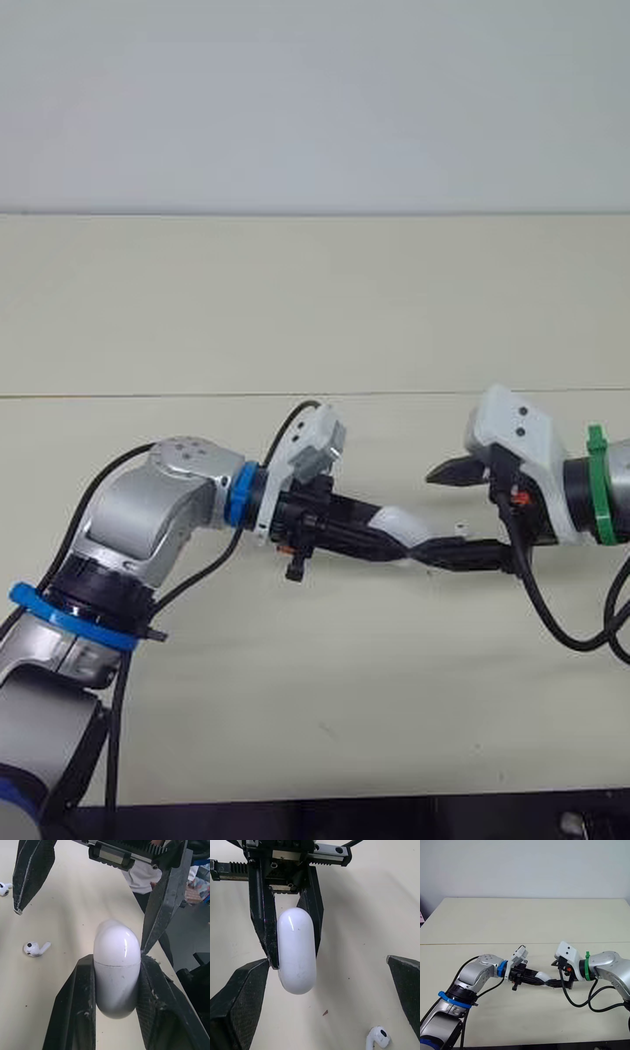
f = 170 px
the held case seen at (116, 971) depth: 69 millimetres
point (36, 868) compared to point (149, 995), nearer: Point (149, 995)
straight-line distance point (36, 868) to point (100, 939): 62 millimetres
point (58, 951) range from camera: 195 millimetres
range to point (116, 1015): 73 millimetres
